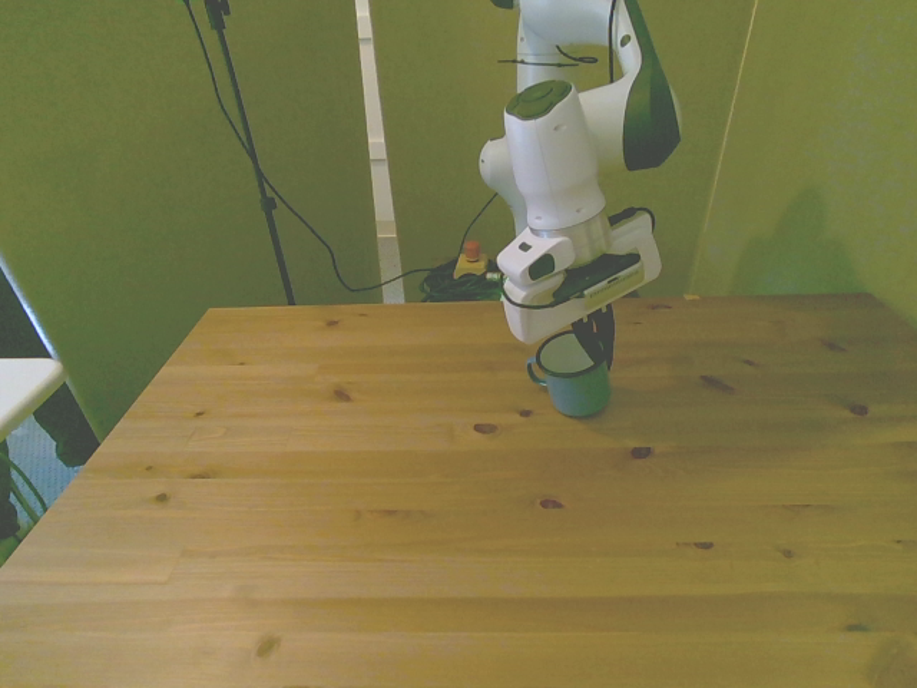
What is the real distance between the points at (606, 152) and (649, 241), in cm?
11.7
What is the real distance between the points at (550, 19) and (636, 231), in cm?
29.8
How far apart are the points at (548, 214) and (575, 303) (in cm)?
11.9
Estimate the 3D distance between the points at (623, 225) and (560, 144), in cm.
15.4
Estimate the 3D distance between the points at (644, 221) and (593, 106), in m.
0.144
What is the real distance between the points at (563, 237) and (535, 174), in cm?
7.3
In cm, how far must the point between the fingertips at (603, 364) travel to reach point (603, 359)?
2.1
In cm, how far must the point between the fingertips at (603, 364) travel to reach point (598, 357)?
2.8
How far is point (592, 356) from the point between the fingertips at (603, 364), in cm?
2.9
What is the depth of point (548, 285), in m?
0.625
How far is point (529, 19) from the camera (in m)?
0.729
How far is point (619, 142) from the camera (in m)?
0.602
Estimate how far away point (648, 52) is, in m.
0.618
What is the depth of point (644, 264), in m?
0.668
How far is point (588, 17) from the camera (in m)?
0.681
